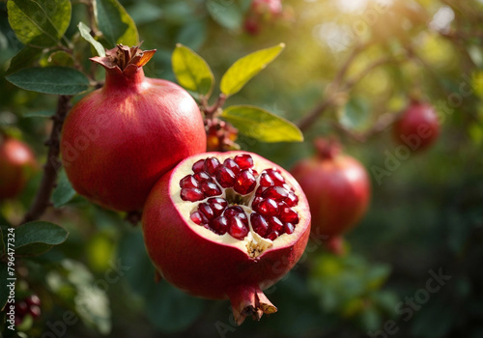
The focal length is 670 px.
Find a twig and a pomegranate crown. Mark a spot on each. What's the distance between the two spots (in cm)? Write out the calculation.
Twig: pixel (49, 163), depth ≈ 43.6 cm
Pomegranate crown: pixel (124, 59), depth ≈ 35.8 cm
Gap in the image plane ≈ 8.4 cm
Depth gap = 43.6 − 35.8 = 7.8 cm
Straight-line distance = √(gap in the image plane² + depth gap²) = √(8.4² + 7.8²) = 11.5 cm
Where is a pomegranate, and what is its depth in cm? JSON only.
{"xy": [227, 228], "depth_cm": 34.5}
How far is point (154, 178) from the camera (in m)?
0.365
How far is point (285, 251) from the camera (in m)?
0.346
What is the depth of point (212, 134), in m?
0.415
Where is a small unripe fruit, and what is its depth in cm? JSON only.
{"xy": [417, 126], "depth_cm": 67.8}
